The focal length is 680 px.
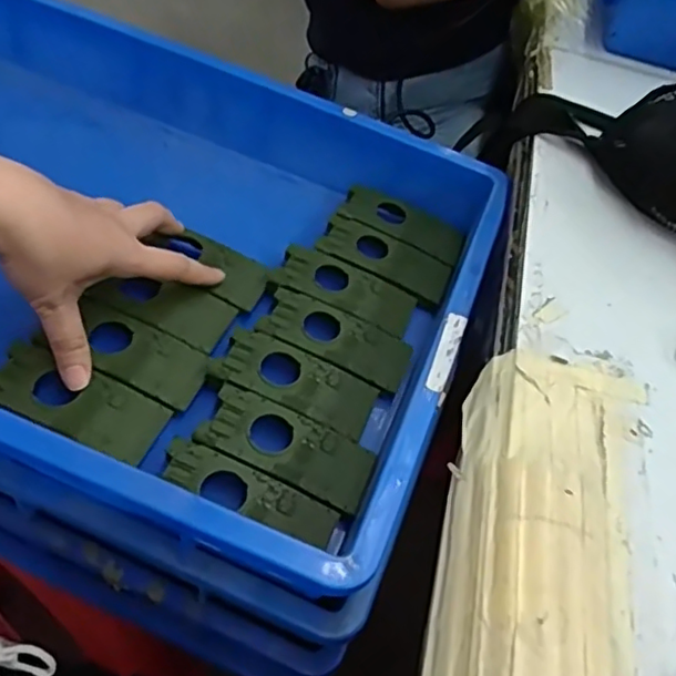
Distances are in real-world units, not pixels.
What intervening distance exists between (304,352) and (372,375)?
0.158ft

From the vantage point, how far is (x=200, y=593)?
1.352 ft

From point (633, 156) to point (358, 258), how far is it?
204 mm

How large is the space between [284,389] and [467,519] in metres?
0.158

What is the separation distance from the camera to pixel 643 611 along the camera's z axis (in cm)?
29.2

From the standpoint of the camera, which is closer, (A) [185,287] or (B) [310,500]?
(B) [310,500]

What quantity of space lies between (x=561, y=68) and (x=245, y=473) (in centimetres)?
47.6

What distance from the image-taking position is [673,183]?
445mm

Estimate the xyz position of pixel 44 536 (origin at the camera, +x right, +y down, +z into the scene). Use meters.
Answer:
(-0.187, 0.127, 0.431)

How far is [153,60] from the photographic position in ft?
1.852

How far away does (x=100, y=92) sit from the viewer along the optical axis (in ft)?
1.953

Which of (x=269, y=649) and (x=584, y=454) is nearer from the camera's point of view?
(x=584, y=454)

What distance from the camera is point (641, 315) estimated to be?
418 mm

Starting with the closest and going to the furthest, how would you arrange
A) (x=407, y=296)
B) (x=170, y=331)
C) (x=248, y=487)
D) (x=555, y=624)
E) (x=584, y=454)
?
(x=555, y=624) < (x=584, y=454) < (x=248, y=487) < (x=170, y=331) < (x=407, y=296)

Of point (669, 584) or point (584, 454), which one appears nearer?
point (669, 584)

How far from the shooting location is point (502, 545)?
11.67 inches

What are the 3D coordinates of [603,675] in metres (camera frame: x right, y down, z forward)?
(0.104, 0.132, 0.265)

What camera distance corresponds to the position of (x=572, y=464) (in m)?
0.327

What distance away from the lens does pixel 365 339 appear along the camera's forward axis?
0.470 metres

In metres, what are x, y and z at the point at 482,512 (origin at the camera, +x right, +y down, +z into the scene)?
(0.067, 0.081, 0.313)

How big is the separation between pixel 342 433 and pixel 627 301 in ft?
0.646

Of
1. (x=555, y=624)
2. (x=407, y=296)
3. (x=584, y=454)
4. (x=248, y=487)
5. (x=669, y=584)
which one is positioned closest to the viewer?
(x=555, y=624)
